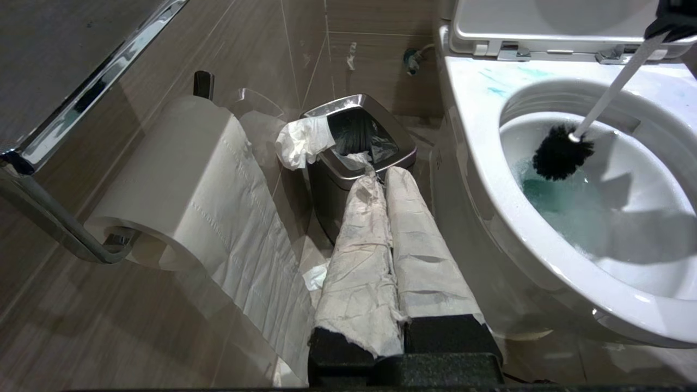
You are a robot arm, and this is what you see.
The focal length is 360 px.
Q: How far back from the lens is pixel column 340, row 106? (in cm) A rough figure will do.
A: Approximately 74 centimeters.
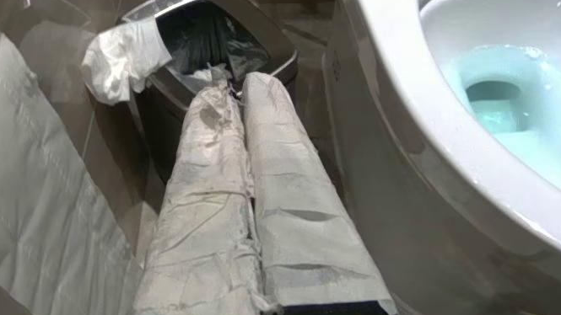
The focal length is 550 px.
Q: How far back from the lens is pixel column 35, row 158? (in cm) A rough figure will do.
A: Approximately 26 centimeters.
